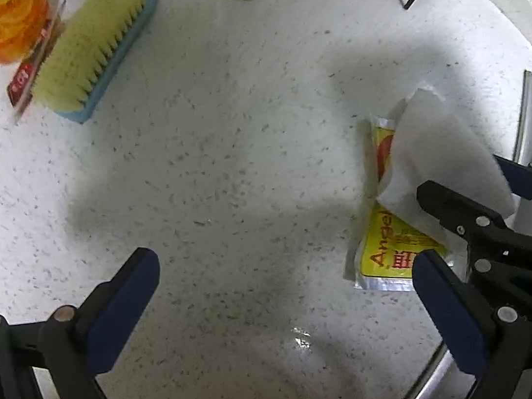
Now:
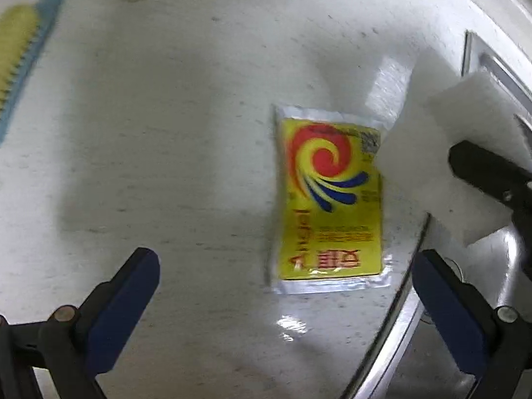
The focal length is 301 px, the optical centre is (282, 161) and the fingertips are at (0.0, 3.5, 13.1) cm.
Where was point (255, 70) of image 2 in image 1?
[359, 84]
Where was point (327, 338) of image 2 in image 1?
[405, 338]
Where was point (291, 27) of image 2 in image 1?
[391, 49]
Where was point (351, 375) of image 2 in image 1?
[417, 376]
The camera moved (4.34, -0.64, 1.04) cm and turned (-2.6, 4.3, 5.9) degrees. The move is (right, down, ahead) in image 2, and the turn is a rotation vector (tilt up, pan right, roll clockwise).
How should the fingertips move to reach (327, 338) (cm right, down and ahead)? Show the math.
Same point in image 1: (405, 338)
Lens distortion: too large to triangulate
Depth ~ 13.4 cm
Right of the camera ~ 2.3 cm
Down from the camera ~ 9.1 cm
From the fingertips = (right, down, depth) - fingertips = (2.3, 9.1, 13.4) - (0.0, 3.5, 13.1) = (2.3, 5.6, 0.3) cm
Between the fingers? no
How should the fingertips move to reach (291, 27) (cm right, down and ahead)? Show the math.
Same point in image 1: (391, 49)
Lens distortion: too large to triangulate
Depth ~ 16.4 cm
Right of the camera ~ 0.5 cm
Down from the camera ~ -7.9 cm
From the fingertips = (right, down, depth) - fingertips = (0.5, -7.9, 16.4) - (0.0, 3.5, 13.1) = (0.5, -11.4, 3.3) cm
Between the fingers? no
